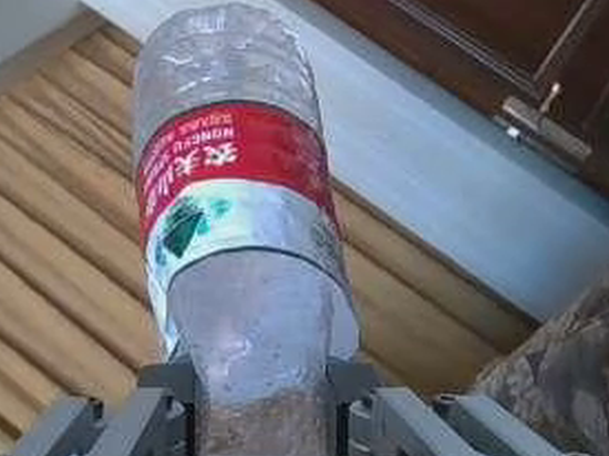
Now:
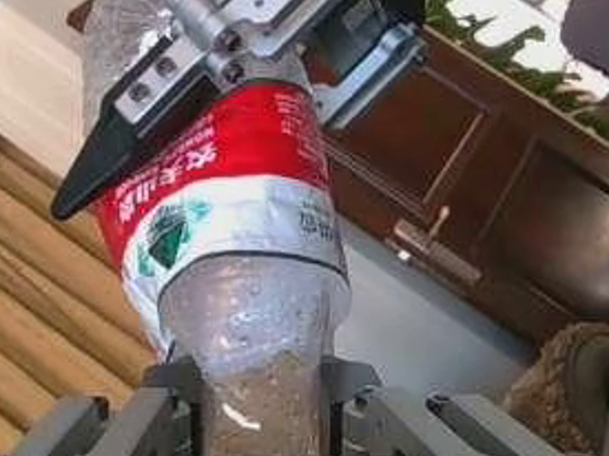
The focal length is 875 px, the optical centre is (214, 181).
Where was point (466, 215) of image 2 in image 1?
[578, 92]
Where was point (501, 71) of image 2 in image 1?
out of view
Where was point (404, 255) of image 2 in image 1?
[513, 132]
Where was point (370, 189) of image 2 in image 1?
[479, 65]
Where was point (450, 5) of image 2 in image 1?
out of view
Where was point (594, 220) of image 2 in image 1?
out of view
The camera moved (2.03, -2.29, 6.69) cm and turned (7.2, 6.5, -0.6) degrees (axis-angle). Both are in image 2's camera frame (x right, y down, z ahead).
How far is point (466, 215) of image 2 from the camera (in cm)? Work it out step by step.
Same point in image 1: (578, 92)
Lens distortion: small
Corrected for the turn = (578, 92) rotated by (-7.2, -6.5, 0.6) degrees = (465, 207)
Disparity in y = 207 - 215 = -8 px, too small to triangulate
Depth by eye ≈ 225.4 cm
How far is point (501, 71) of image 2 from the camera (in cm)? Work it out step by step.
Same point in image 1: out of view, so can't triangulate
Depth by eye ≈ 265.9 cm
